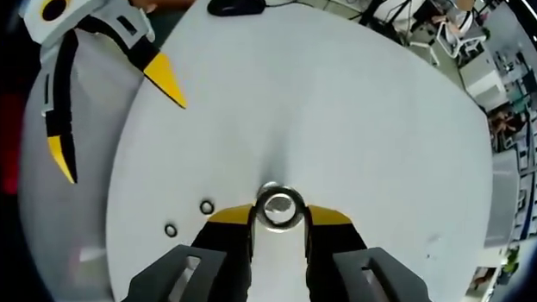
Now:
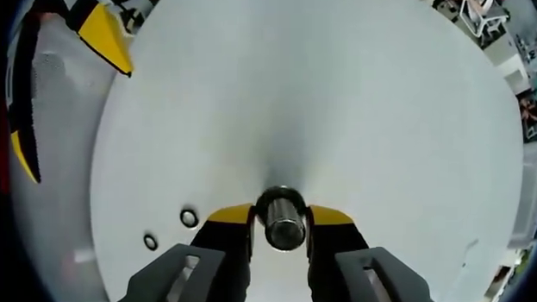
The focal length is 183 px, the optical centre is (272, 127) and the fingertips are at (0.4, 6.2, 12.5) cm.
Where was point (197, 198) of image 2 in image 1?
[211, 192]
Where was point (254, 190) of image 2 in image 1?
[256, 189]
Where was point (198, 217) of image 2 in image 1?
[213, 207]
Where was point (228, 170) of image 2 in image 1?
[237, 173]
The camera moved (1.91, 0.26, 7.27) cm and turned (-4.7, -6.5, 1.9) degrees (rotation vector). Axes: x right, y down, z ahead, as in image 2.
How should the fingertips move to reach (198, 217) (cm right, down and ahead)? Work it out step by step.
Same point in image 1: (213, 207)
Lens distortion: too large to triangulate
Depth by eye: about 13.2 cm
Right of the camera: about -6.2 cm
Down from the camera: about 7.6 cm
From the fingertips = (right, down, depth) - fingertips = (-6.2, 7.6, 13.2) - (0.4, 6.2, 12.5) = (-6.6, 1.4, 0.7) cm
Would closing now pinch that exact spot? no
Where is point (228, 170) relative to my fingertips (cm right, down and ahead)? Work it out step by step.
Same point in image 1: (237, 173)
Lens distortion: small
With the camera's turn undone = (237, 173) rotated by (4.7, 6.5, -1.9) degrees = (260, 158)
Disparity in x = 260 - 228 = 32 px
Pixels from centre = 260 - 272 = -12 px
Depth = (focal length * move right - pixels from centre * move ahead) / disparity = (183 * 1.91 - (-12) * 7.27) / 32 = (349.53 - (-87.24)) / 32 = 436.77 / 32 = 13.6 cm
Right of the camera: about -3.4 cm
Down from the camera: about 3.4 cm
From the fingertips = (right, down, depth) - fingertips = (-3.4, 3.4, 13.6) - (0.4, 6.2, 12.5) = (-3.8, -2.8, 1.1) cm
Would closing now pinch that exact spot? no
